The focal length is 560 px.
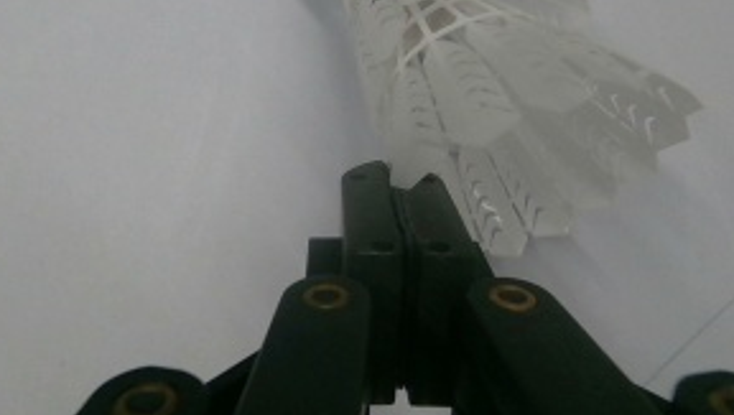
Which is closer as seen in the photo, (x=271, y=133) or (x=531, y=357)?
(x=531, y=357)

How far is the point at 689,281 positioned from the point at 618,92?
2.54 inches

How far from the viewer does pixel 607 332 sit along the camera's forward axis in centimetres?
14.4

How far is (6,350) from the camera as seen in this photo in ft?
0.478

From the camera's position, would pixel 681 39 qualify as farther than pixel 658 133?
Yes

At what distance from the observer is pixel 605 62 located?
10.9 centimetres

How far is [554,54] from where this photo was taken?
10.9 cm

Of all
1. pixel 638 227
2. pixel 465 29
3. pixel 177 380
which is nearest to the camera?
pixel 177 380

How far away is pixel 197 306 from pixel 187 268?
0.036ft

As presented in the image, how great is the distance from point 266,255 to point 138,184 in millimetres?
43

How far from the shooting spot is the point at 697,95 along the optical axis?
6.21 inches

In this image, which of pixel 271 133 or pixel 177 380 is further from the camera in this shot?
pixel 271 133

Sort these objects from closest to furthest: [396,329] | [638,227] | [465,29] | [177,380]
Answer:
[177,380]
[396,329]
[465,29]
[638,227]

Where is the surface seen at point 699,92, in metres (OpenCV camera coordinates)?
(0.093, -0.032, 0.158)

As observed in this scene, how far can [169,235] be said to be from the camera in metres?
0.152

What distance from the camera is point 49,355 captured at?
0.145 m

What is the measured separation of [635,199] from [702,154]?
0.076 feet

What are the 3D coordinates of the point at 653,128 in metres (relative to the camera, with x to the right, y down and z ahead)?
(0.058, -0.016, 0.114)

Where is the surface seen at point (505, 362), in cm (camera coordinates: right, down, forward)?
(1.5, 1.7, 6.2)

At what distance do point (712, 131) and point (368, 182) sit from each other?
10.8 cm

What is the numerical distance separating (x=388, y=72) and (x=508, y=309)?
5.9cm

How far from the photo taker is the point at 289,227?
0.498 feet

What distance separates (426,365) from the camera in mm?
82
